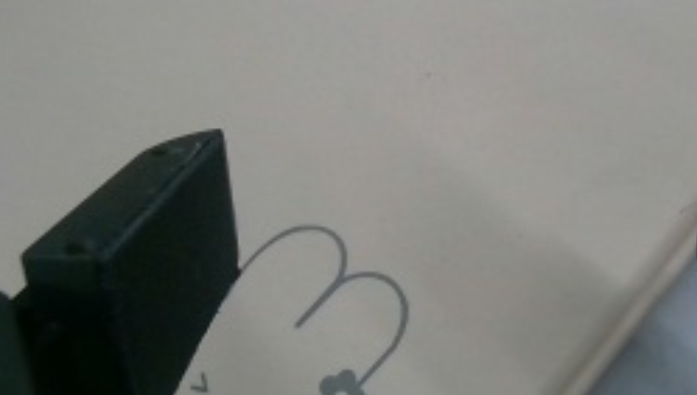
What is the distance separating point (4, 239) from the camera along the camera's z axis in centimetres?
20.1

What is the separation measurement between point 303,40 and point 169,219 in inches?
5.11

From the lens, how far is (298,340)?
5.88 inches

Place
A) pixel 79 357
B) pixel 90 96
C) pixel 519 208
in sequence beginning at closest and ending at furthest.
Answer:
pixel 79 357, pixel 519 208, pixel 90 96

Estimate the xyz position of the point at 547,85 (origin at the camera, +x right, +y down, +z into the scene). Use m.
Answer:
(0.054, -0.031, 0.161)

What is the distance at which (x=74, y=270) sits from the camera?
7.0 cm

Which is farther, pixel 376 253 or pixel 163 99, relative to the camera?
pixel 163 99

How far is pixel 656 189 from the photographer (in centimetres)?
13.6

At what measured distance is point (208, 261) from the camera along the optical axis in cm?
9.5

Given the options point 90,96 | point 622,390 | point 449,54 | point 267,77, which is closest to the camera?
point 622,390

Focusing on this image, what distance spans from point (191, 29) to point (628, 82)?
0.150m

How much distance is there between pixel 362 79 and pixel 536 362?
0.097m

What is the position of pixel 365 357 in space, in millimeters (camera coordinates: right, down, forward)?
(4, 36, 141)

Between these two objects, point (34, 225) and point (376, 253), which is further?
point (34, 225)

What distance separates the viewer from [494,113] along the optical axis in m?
0.162

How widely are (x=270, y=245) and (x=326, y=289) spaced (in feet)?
0.072

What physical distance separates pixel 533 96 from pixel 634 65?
28 millimetres

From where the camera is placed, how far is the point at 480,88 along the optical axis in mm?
168

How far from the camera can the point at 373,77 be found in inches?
7.20

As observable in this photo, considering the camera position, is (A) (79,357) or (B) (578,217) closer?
(A) (79,357)

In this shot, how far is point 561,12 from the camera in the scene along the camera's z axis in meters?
0.171

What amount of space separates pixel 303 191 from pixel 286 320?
0.119ft

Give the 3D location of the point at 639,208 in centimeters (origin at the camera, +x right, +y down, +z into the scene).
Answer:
(6.8, 0.3, 13.5)
